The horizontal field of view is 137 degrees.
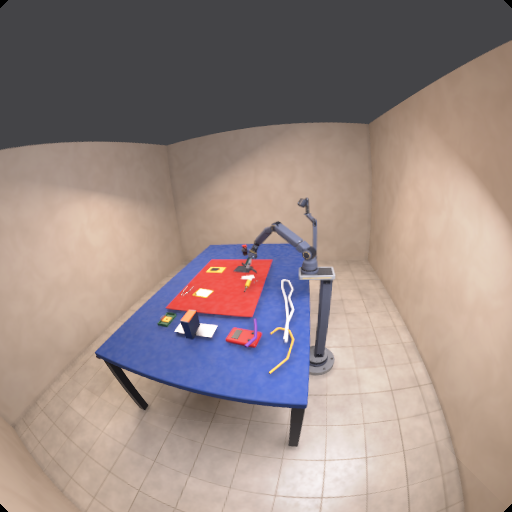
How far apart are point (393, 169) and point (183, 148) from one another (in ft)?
12.297

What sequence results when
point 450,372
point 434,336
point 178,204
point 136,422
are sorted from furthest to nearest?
point 178,204 → point 434,336 → point 136,422 → point 450,372

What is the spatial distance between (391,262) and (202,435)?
304.2cm

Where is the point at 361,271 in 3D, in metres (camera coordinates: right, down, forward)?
(1.864, 0.274, 3.478)

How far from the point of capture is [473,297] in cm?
94.5

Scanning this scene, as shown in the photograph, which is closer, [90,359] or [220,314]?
[220,314]

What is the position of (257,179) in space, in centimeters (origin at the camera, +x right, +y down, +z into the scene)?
(2.7, -139.7, 375.5)

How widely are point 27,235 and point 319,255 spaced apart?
456.1 cm

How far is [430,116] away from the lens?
1.200 metres

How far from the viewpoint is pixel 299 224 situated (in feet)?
12.843

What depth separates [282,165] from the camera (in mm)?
3567

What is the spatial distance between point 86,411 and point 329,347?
8.499ft

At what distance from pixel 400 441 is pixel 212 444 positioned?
4.629ft

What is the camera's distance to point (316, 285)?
323.2cm

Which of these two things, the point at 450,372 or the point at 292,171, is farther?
the point at 292,171

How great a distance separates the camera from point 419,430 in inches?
35.68

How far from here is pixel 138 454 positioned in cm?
96.3

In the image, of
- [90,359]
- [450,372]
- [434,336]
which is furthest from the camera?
[90,359]

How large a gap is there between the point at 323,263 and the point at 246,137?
275.5 cm

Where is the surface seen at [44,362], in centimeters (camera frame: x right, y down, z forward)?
(-240.3, 121.0, 136.1)

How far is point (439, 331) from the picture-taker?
134.0 cm

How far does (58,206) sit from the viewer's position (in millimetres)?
1726

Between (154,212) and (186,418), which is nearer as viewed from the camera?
(186,418)
